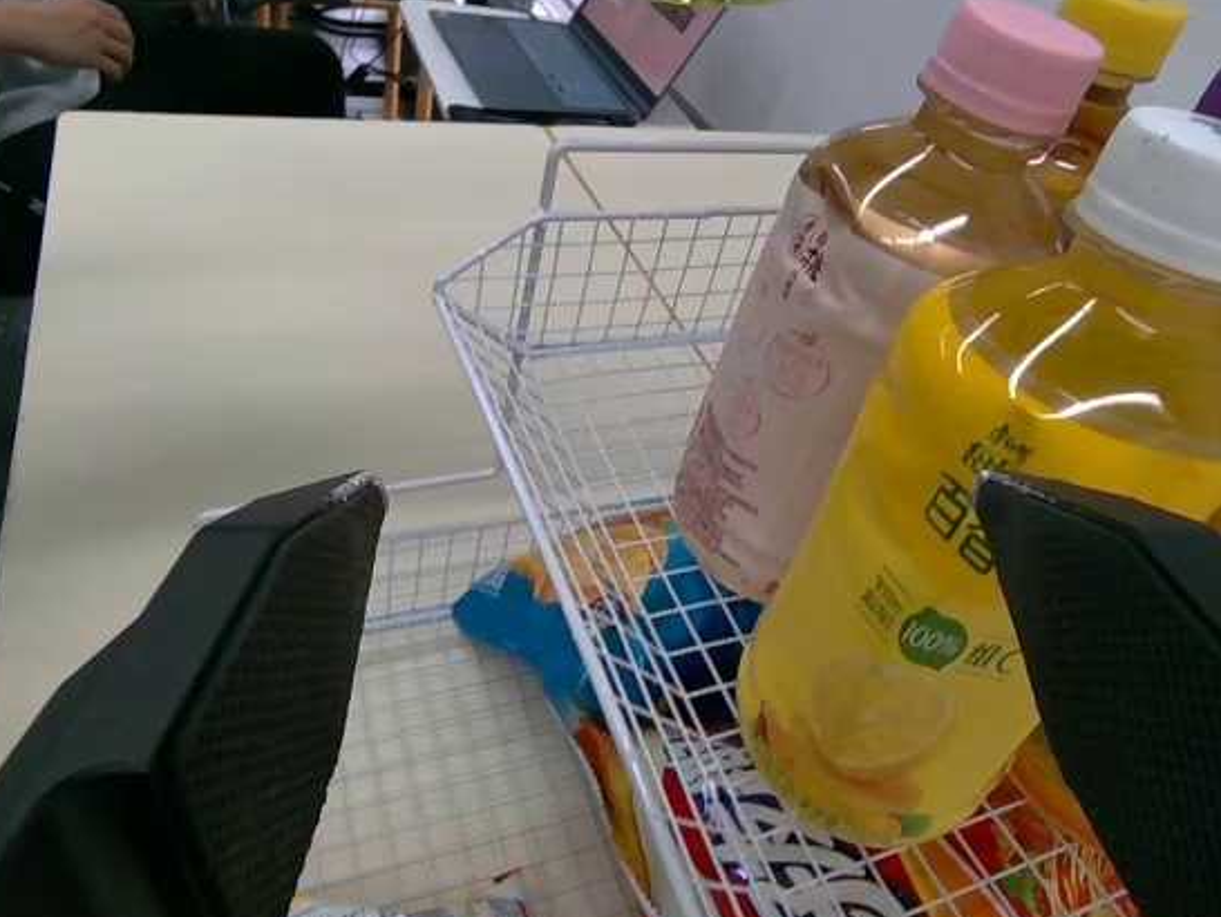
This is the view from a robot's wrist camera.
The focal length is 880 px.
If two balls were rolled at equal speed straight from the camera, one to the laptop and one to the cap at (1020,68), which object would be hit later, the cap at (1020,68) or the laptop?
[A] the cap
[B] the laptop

B

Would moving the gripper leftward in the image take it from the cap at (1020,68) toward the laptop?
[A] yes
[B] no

A

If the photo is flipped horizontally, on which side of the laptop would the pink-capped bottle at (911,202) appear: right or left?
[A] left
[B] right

A

